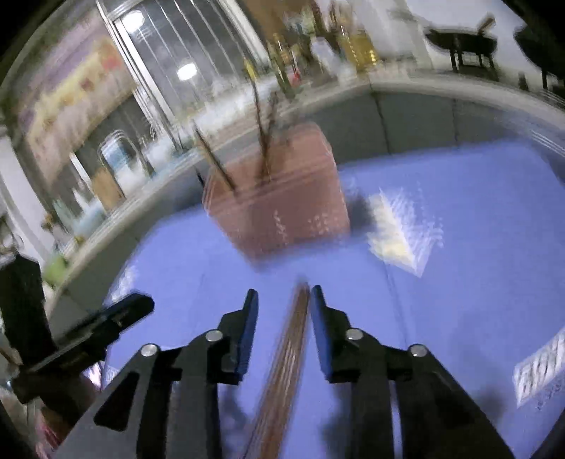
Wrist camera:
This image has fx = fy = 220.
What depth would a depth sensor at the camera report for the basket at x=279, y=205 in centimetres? around 24.5 centimetres
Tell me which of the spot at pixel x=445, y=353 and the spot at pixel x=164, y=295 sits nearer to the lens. the spot at pixel x=445, y=353
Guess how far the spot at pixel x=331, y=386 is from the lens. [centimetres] around 15.6 centimetres
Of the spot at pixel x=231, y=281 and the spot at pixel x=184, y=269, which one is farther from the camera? the spot at pixel x=184, y=269
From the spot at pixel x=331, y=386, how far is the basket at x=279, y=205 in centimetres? around 19.5 centimetres
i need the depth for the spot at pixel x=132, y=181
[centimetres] around 104.1 centimetres
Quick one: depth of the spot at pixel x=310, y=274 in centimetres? around 25.1 centimetres
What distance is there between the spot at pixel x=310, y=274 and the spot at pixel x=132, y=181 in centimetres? around 129.9 centimetres
